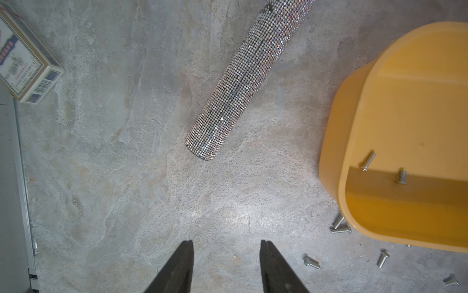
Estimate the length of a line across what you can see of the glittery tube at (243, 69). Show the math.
Actual size ~ 3.6 cm
Endpoints: (230, 61), (262, 82)
Size in the image = sqrt((262 - 230)**2 + (82 - 61)**2) = 38 px
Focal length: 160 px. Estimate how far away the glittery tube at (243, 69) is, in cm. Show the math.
Distance = focal length * actual size / size in the image = 160 * 3.6 / 38 = 15.2 cm
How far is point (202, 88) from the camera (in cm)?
19.4
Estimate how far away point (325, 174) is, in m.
0.173
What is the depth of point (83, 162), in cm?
21.9
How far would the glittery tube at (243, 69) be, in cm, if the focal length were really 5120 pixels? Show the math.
Distance = focal length * actual size / size in the image = 5120 * 3.6 / 38 = 485.1 cm
